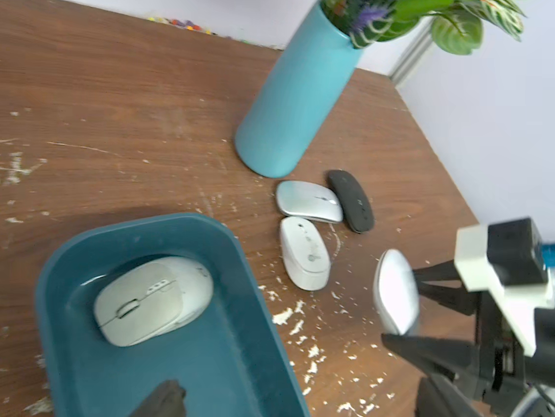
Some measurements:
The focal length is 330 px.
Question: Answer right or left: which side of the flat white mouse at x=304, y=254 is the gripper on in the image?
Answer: Left

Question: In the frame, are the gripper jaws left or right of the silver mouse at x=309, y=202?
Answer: Left

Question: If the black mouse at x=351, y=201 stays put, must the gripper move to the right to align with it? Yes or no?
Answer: Yes

